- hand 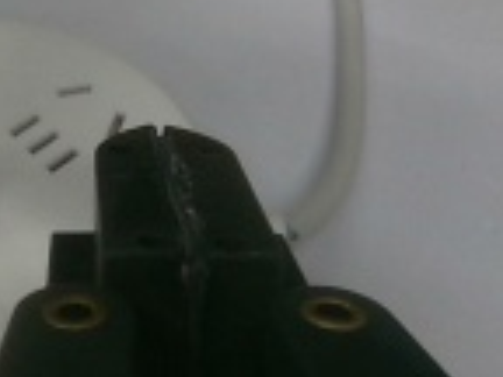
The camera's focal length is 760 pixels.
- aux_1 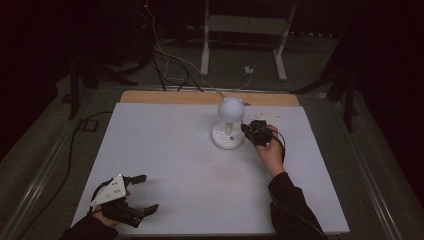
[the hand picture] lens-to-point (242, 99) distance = 21 centimetres
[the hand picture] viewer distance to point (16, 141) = 16 centimetres
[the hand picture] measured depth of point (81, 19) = 22 centimetres
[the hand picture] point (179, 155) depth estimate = 10 centimetres
